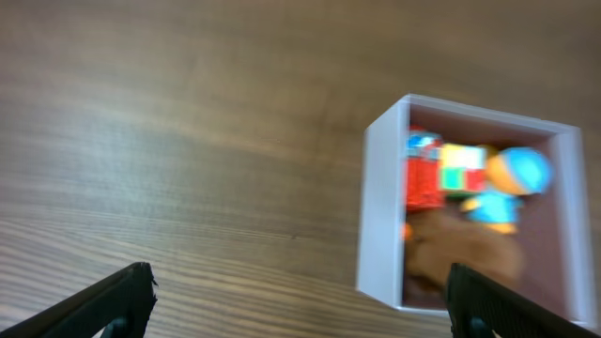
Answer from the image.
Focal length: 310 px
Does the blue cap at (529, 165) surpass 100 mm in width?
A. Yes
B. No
B
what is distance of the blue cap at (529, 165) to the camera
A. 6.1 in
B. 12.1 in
B
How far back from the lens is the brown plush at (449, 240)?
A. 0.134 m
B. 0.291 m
B
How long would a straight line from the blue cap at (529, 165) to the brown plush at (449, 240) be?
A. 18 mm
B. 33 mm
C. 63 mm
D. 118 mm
D
